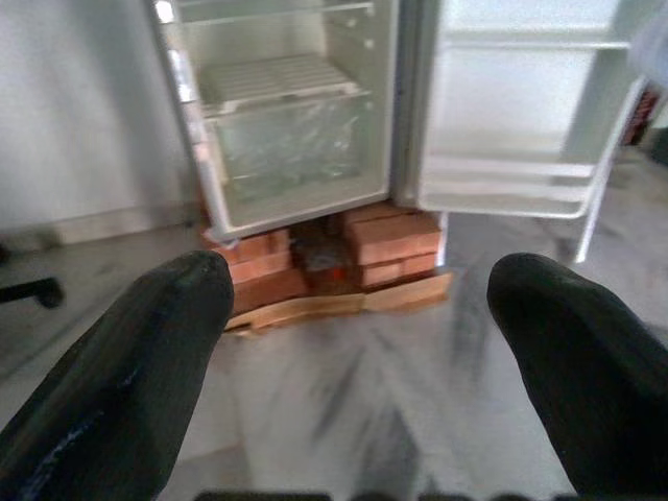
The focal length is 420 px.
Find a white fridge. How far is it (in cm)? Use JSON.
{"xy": [324, 106], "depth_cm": 96.3}
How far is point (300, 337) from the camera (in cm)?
103.0
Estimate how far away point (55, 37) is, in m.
1.00
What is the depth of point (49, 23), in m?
0.98
